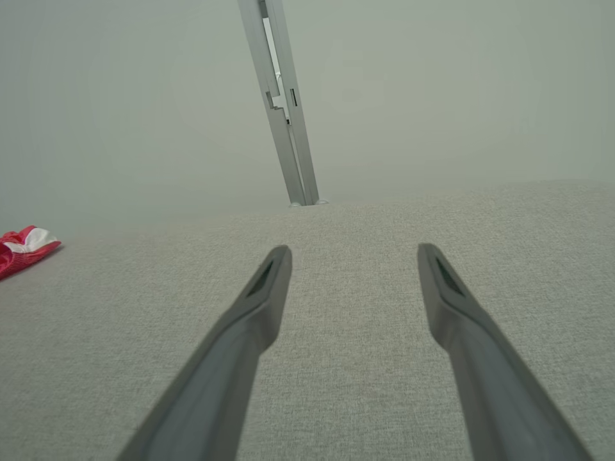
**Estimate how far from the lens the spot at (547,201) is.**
It's roughly 36.6 cm from the lens.

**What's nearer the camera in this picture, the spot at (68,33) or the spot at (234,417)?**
The nearer one is the spot at (234,417).

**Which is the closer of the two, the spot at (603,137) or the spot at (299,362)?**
The spot at (299,362), by the look of it.

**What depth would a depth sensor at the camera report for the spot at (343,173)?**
That's 75.4 cm.

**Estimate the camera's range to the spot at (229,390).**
About 6.6 cm from the camera.

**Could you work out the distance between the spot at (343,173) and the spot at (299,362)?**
Best guess: 57.7 cm.

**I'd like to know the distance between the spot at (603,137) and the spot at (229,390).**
That's roughly 88.0 cm.

